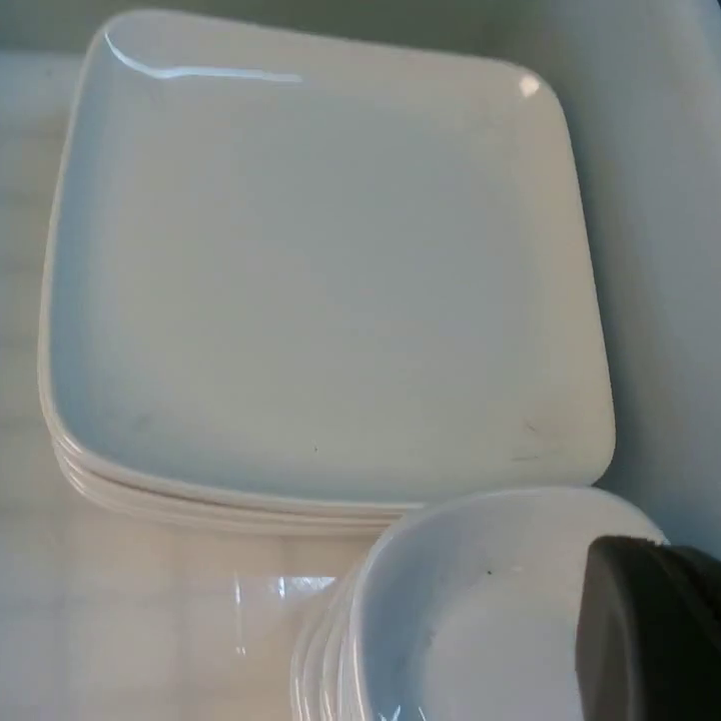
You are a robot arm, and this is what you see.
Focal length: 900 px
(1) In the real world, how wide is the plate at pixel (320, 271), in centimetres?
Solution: About 24.3 cm.
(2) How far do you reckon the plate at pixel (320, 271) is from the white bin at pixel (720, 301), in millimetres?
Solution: 166 mm
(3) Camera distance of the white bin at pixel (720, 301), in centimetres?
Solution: 37.0 cm.
